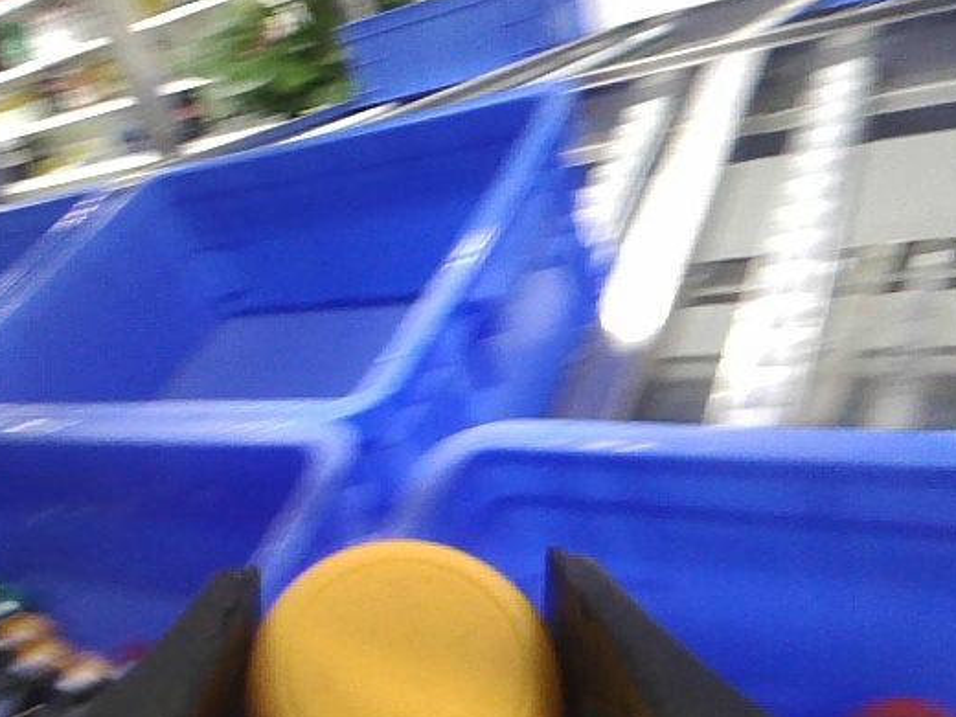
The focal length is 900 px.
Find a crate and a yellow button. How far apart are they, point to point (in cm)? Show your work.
Crate: pixel (431, 45), depth ≈ 172.5 cm
Yellow button: pixel (405, 706), depth ≈ 10.1 cm
Gap in the image plane ≈ 68.3 cm
Depth gap = 172.5 - 10.1 = 162.4 cm
Total distance = √(gap in the image plane² + depth gap²) = √(68.3² + 162.4²) = 176.2 cm
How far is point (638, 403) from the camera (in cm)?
59.3
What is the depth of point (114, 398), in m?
0.802
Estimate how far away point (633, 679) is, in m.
0.083
